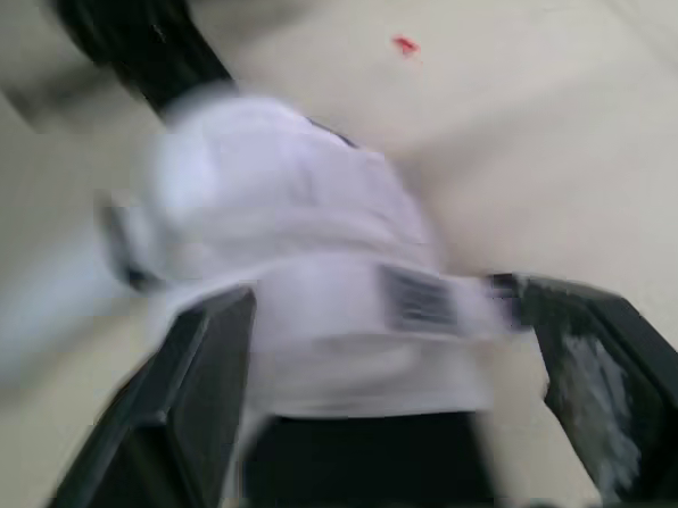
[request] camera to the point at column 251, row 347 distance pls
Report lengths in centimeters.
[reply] 10.3
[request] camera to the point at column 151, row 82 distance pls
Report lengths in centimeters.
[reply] 15.8
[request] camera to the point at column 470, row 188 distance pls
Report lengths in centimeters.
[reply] 20.0
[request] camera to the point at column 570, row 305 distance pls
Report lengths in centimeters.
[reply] 7.9
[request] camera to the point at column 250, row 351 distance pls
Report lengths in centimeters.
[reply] 10.3
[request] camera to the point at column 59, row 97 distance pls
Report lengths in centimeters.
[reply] 18.8
